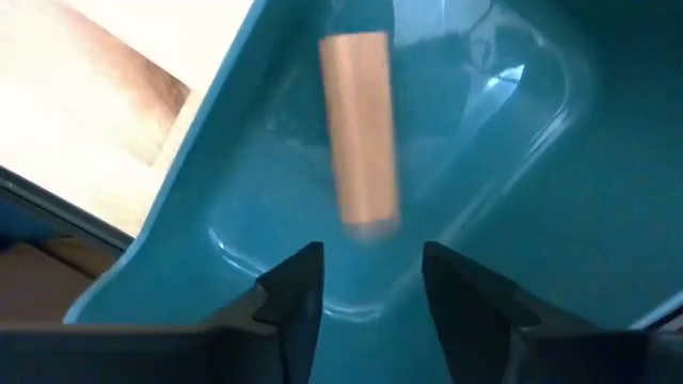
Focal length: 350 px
Please work out how wide the tan block at (361, 127) is.
A. 0.9 centimeters B. 0.5 centimeters C. 2.6 centimeters D. 1.5 centimeters
C

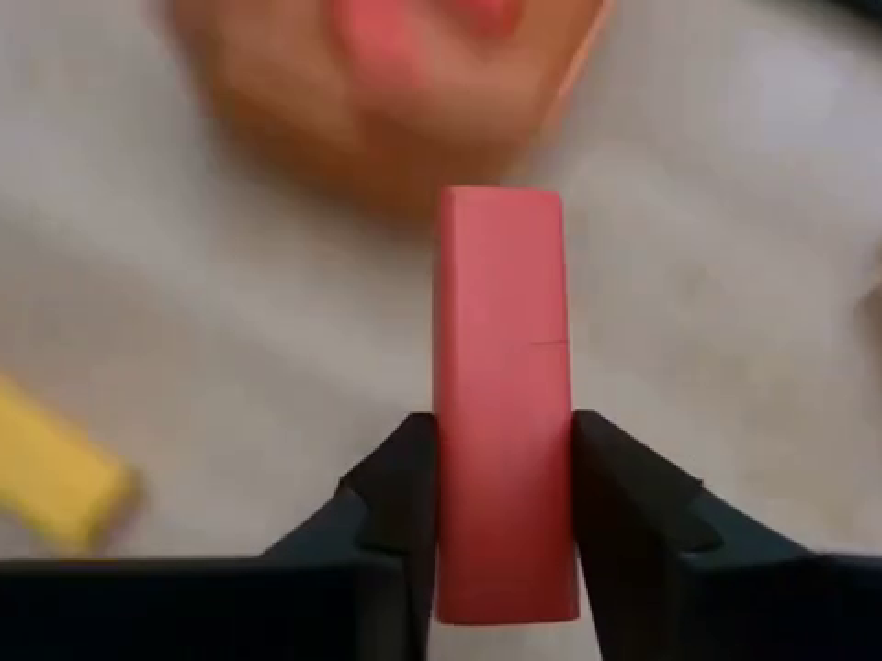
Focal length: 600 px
Please work out how wide the red block at (502, 368) is. In centimetres, please.
2.2 centimeters

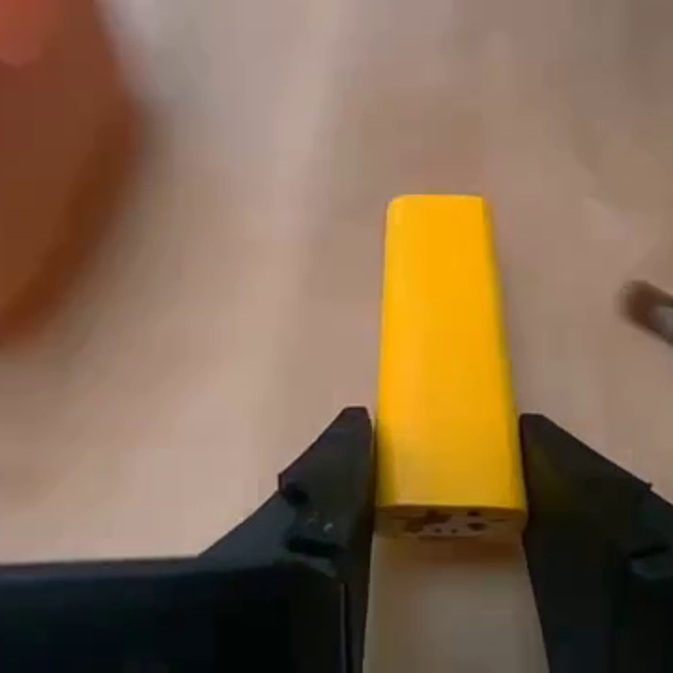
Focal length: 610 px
Please work out how wide the yellow block at (443, 361) is.
A. 7.5 centimeters B. 4.1 centimeters C. 2.2 centimeters D. 13.7 centimeters
C

